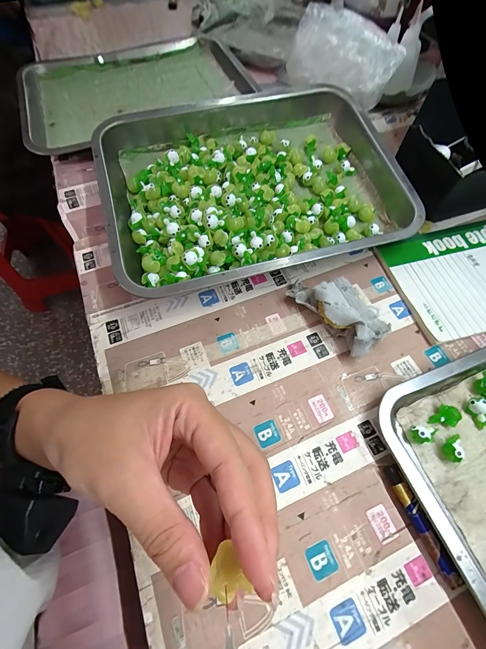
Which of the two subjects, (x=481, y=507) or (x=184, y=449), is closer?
(x=184, y=449)

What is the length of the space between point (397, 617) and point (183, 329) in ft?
0.925

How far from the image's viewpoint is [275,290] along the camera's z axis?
32.7 centimetres

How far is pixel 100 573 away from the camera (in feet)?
0.773

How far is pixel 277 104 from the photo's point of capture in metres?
0.441

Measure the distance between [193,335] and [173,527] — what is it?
195 mm

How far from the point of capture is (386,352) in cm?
29.1

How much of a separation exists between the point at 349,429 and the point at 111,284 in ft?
0.964

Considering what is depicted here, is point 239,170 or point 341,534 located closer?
point 341,534

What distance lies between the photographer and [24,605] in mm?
142

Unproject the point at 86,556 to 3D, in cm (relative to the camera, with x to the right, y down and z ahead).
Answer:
(-13.0, 19.2, 23.8)

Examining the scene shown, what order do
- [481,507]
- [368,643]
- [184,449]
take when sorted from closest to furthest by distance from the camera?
[184,449] → [368,643] → [481,507]

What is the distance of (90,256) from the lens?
14.01 inches

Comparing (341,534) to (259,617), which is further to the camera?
(341,534)

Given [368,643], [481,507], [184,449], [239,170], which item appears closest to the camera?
[184,449]

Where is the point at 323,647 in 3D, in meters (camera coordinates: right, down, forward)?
(0.054, 0.217, 0.193)

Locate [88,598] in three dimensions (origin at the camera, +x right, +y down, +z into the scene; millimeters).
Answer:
(-120, 213, 223)

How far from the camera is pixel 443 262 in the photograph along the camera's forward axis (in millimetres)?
344

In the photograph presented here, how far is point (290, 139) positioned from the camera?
1.389 ft

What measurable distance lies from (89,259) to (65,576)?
0.310 metres

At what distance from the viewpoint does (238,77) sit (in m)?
0.514

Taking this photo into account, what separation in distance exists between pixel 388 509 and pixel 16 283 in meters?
1.463

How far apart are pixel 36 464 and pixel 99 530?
0.375 feet
